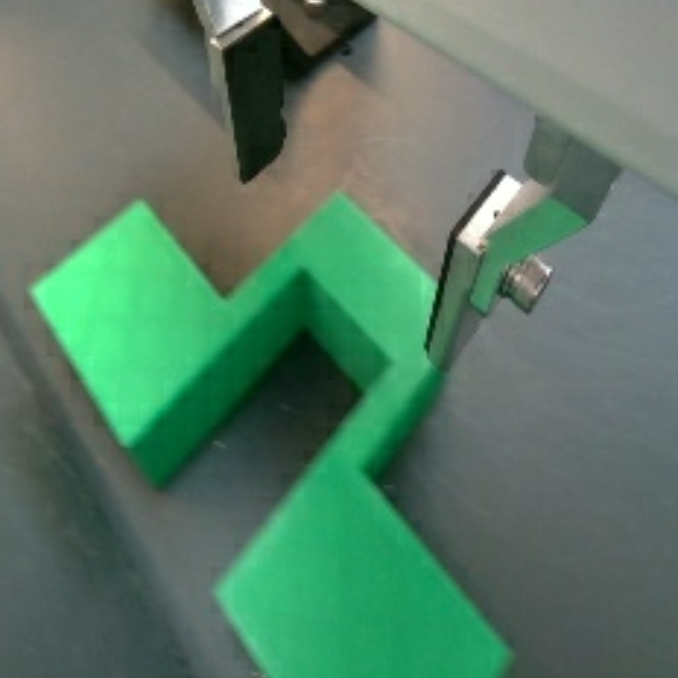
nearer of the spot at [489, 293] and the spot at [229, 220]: the spot at [489, 293]
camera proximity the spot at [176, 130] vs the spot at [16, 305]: the spot at [16, 305]
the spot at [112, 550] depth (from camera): 5 inches
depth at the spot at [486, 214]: 5 inches
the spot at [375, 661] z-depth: 4 inches
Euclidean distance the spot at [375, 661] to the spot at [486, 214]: 3 inches
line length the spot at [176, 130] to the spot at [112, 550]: 6 inches
